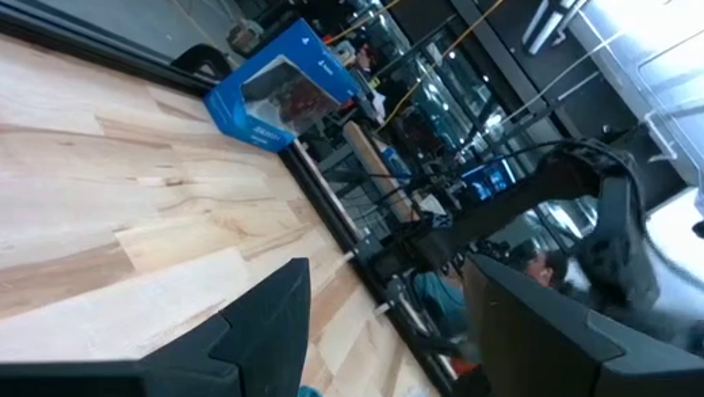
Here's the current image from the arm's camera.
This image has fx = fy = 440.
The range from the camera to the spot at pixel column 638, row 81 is 4046 mm.
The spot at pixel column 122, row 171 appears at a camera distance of 370 mm.
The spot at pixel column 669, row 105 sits 3920 mm from the camera.
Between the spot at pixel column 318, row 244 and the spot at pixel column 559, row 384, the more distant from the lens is the spot at pixel column 318, row 244.
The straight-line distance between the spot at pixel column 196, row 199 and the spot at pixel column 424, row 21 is 3919 mm.
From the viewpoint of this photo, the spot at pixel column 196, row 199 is 449 mm away.
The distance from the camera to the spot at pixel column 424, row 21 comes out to 3937 mm.
